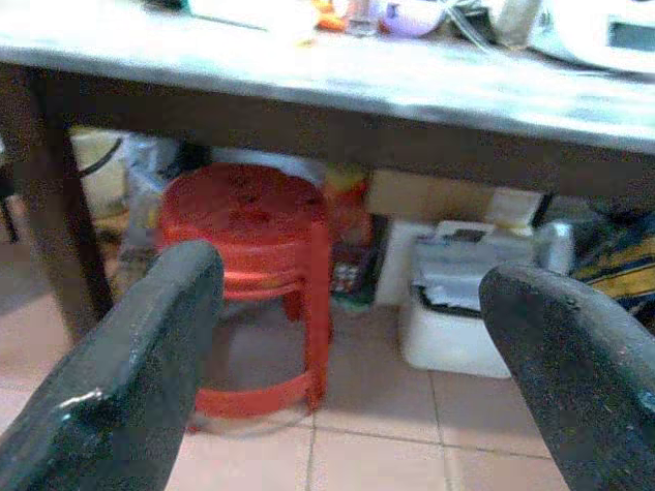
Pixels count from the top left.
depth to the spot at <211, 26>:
673 mm
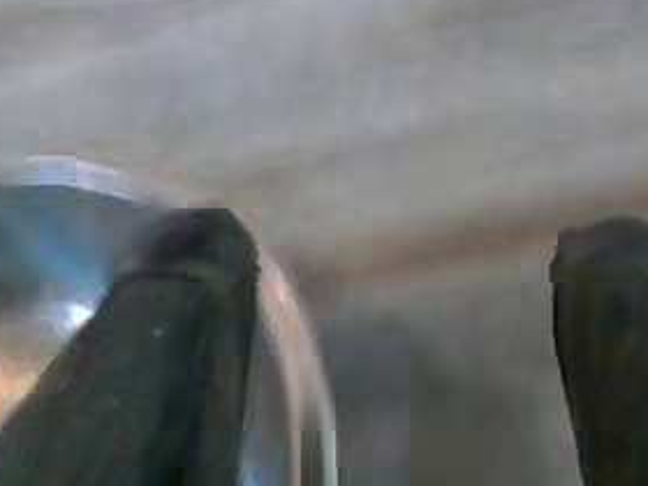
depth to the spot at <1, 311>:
170 mm
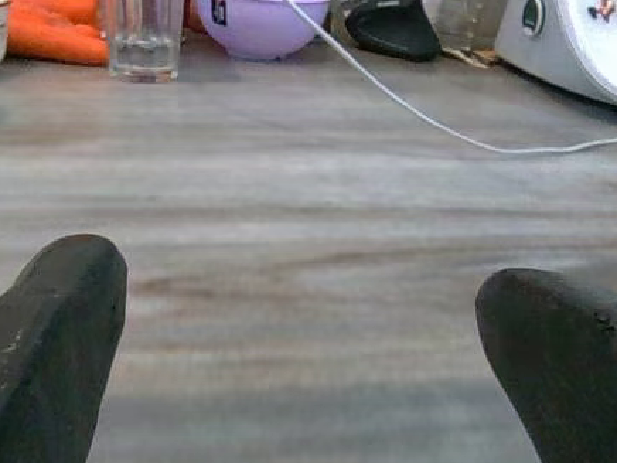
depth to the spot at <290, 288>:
232 mm
